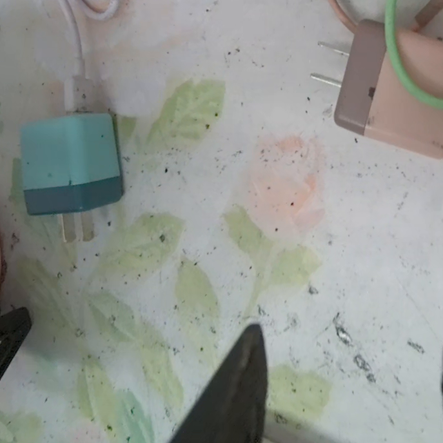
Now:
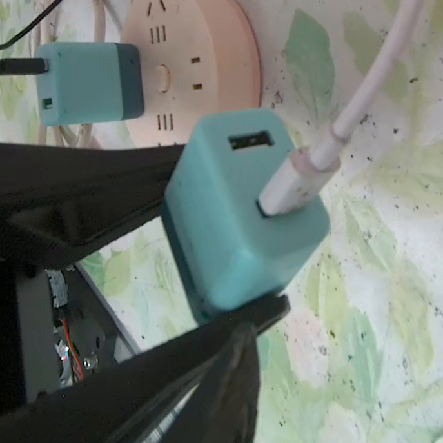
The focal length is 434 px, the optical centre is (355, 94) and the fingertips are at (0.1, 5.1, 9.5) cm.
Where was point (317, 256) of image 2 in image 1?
[80, 363]
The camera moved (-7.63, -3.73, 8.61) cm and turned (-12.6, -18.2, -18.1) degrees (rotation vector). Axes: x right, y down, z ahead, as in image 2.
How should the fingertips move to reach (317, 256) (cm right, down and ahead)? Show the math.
Match in image 1: (80, 363)
Lens distortion: small
Without the rotation = (80, 363) rotated by (12.6, 18.2, 18.1) degrees = (217, 163)
Disparity in x = 217 - 317 = -100 px
Pixels from centre = 217 - 355 = -138 px
Depth = (focal length * move right - pixels from centre * move ahead) / disparity = (434 * (-7.63) - (-138) * 8.61) / (-100) = (-3311.42 - (-1188.18)) / (-100) = -2123.24 / (-100) = 21.2 cm
Right of the camera ~ -1.8 cm
Down from the camera ~ 7.4 cm
From the fingertips = (right, down, depth) - fingertips = (-1.8, 7.4, 21.2) - (0.1, 5.1, 9.5) = (-1.9, 2.3, 11.7) cm
Is that point where the fingertips would close? no
